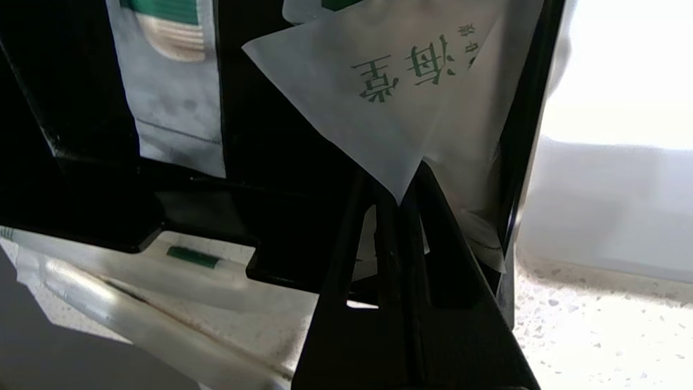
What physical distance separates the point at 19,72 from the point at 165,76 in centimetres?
7.7

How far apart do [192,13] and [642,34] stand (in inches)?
8.61

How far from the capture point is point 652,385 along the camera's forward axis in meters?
0.208

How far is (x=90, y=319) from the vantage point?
334 millimetres

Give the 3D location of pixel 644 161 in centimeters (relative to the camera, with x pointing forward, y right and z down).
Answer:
(24.8, 16.6, -1.9)

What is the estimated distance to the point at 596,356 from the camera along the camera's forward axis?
20.8 cm

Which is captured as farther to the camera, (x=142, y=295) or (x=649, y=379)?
(x=142, y=295)

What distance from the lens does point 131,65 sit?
168 mm

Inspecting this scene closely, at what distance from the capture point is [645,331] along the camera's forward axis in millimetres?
192

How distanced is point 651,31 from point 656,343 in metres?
0.154

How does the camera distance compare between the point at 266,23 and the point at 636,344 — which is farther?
the point at 636,344

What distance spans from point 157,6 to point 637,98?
0.239 metres

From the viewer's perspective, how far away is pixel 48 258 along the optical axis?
292 millimetres

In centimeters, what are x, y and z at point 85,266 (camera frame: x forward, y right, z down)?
(28.0, -15.9, 4.4)

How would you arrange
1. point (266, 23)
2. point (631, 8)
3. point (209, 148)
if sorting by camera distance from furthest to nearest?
point (631, 8), point (209, 148), point (266, 23)

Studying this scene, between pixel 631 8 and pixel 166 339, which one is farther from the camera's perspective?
pixel 166 339

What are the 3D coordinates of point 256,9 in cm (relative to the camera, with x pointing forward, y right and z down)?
(14.7, -2.9, -6.0)

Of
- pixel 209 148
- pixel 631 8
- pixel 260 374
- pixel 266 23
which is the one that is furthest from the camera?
pixel 260 374

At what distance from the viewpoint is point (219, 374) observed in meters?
0.290

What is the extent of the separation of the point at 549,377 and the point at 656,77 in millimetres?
166

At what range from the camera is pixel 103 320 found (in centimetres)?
29.7

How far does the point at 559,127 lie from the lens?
258 millimetres

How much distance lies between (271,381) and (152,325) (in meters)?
0.083
